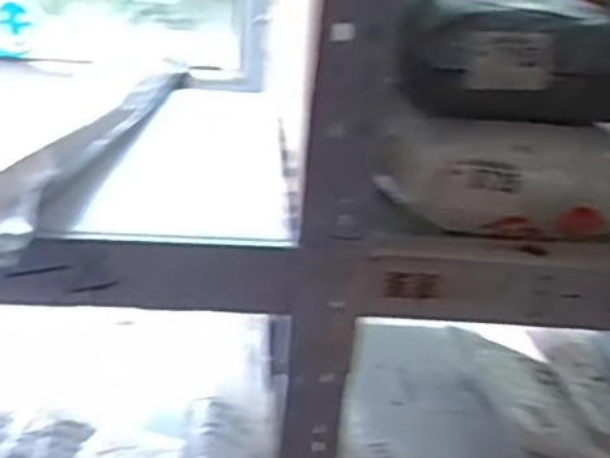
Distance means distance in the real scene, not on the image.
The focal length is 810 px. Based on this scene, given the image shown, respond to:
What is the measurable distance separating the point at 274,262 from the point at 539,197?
18.4 cm

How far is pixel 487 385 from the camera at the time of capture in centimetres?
72.7

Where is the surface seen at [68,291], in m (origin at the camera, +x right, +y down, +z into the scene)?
(-0.152, 0.040, 0.522)

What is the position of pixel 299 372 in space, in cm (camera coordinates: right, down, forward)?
(-0.4, 10.2, 57.7)

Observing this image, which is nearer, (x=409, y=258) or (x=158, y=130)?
(x=409, y=258)

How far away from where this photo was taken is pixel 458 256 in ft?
1.783

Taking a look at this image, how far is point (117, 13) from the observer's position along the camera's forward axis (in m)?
1.002

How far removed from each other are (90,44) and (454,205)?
0.621m

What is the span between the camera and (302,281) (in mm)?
541

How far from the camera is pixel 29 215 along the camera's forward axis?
0.487 metres

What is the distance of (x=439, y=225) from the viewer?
0.561 meters

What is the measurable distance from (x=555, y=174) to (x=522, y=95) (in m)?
0.060

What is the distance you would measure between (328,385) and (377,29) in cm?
25.2

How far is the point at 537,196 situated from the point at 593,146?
7.1 cm

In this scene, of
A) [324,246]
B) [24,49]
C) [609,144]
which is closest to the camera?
[324,246]

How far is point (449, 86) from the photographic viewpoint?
1.818 feet

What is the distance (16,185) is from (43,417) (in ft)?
1.120

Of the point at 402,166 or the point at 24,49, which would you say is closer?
the point at 402,166

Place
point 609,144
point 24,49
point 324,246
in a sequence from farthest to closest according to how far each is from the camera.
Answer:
1. point 24,49
2. point 609,144
3. point 324,246

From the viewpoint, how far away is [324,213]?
0.531m

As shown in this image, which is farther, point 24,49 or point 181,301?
point 24,49

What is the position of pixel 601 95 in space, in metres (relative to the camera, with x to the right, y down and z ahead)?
(0.213, -0.095, 0.580)

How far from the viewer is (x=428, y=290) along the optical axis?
0.552m
